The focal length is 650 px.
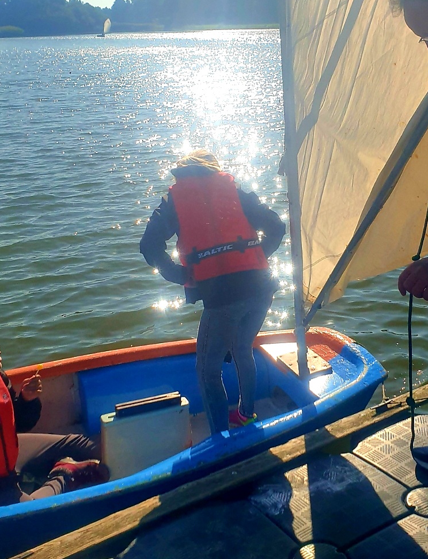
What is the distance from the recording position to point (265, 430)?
380 cm

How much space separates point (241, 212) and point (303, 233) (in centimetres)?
42

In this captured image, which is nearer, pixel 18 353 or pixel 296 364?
pixel 296 364

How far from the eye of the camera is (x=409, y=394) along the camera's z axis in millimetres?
3354

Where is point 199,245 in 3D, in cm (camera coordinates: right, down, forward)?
(-9, -20, 379)

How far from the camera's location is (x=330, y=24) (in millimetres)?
3018

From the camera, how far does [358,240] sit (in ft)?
11.1

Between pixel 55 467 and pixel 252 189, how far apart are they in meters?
9.23

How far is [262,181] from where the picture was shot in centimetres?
1337

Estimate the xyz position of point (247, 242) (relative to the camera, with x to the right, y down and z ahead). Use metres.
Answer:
(0.20, -0.22, 3.83)

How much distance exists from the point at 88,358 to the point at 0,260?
491 centimetres

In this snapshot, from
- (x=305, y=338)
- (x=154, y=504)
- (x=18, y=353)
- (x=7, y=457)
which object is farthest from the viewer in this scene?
(x=18, y=353)

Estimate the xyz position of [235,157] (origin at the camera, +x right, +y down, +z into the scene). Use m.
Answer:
(0.53, -3.01, 15.94)

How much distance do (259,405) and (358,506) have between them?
6.82 feet

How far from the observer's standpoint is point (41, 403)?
14.2 feet

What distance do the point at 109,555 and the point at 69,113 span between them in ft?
70.1

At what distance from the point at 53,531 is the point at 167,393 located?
1323 mm

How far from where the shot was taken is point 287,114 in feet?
11.2

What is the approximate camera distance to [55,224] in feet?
34.7

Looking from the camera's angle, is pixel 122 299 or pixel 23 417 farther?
pixel 122 299

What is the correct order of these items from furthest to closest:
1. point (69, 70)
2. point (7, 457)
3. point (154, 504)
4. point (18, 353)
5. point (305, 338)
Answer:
point (69, 70)
point (18, 353)
point (305, 338)
point (7, 457)
point (154, 504)

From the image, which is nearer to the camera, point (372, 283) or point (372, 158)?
point (372, 158)

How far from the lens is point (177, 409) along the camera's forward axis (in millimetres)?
4138
